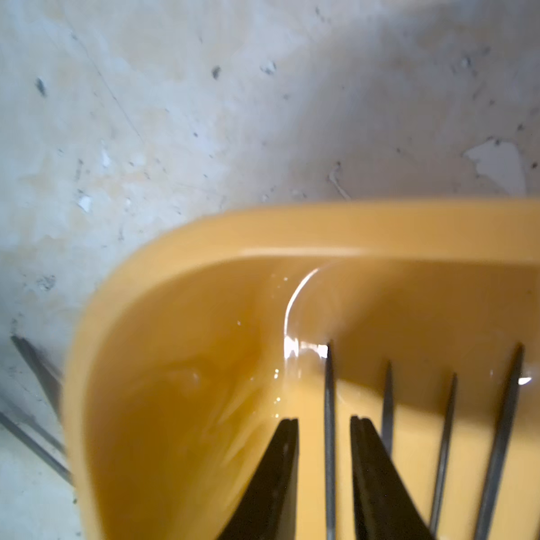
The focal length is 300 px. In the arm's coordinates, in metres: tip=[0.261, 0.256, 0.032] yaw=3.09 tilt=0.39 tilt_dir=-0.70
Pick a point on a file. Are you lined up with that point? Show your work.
File: at (329, 384)
Spot straight below the gripper: (316, 436)
Offset right in the image ≈ -0.001 m
Offset up in the image ≈ 0.005 m
Image right, in the arm's axes = (cos(yaw), sin(yaw)) = (cos(3.09), sin(3.09)) = (-0.999, 0.052)
Image up, in the arm's axes = (-sin(yaw), cos(yaw)) = (-0.052, -0.999)
Move = offset right × image right + offset up × image up = -0.001 × (-0.999, 0.052) + 0.005 × (-0.052, -0.999) = (0.001, -0.005) m
Goal = tip + move = (0.261, 0.256) + (0.001, -0.005) = (0.262, 0.251) m
Length of the move = √(0.001² + (-0.005)²) = 0.005 m
Lined up (within 0.02 m)? 0.005 < 0.02, so yes
